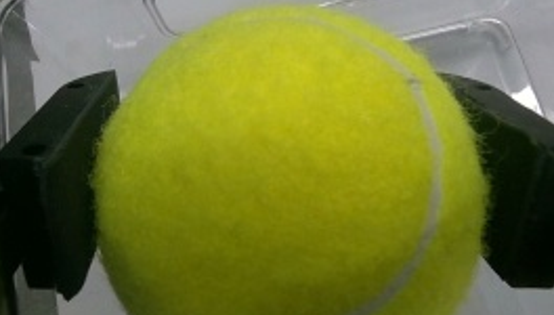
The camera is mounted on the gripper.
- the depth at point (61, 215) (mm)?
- 76 millimeters or so.
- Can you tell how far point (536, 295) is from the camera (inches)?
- Roughly 6.0 inches from the viewpoint.
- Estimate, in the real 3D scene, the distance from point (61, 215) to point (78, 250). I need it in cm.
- ~1.0 centimeters
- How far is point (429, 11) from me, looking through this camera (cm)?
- 17.7 centimeters, roughly.
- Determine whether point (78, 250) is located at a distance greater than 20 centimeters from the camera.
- No
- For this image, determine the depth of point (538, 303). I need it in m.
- 0.151 meters from the camera.
